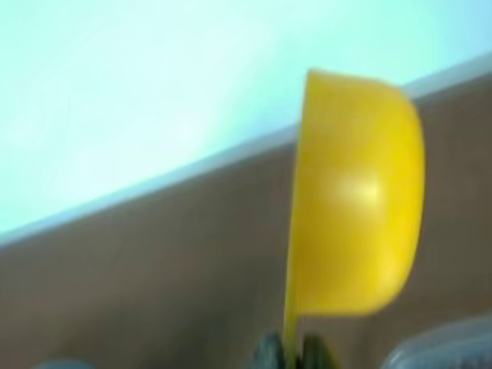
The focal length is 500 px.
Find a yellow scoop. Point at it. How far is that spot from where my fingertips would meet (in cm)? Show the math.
Where the fingertips would meet: at (296, 357), depth ≈ 9.5 cm
Yellow scoop: at (358, 153), depth ≈ 10.0 cm
Forward = object depth − fingertip depth = 10.0 − 9.5 = 0.5 cm
Right of the fingertips ≈ 1.2 cm
Down from the fingertips ≈ -3.9 cm
Total distance = √(forward² + right² + down²) = √(0.5² + 1.2² + (-3.9)²) = 4.1 cm
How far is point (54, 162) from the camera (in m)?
0.62
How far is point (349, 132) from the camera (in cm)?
10.2
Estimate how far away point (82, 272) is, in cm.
63.1
